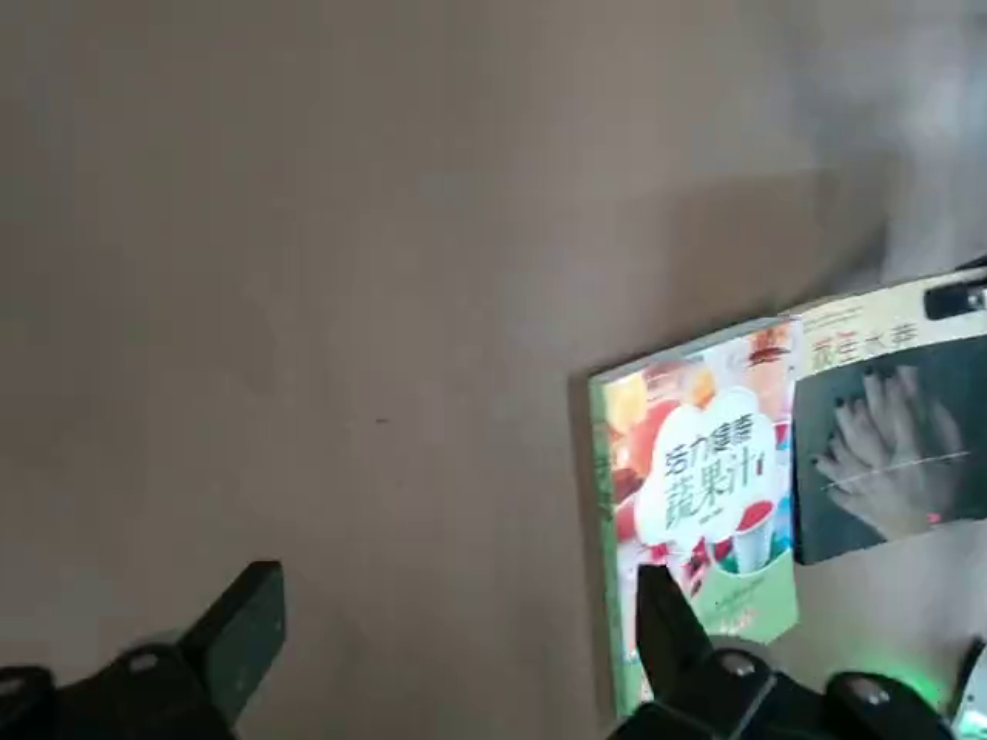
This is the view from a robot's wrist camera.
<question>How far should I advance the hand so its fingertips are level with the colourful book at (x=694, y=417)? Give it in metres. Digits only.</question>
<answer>0.211</answer>
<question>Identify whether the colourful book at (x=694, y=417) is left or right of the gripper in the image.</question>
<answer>right</answer>
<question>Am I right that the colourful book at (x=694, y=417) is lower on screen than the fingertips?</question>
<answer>no</answer>
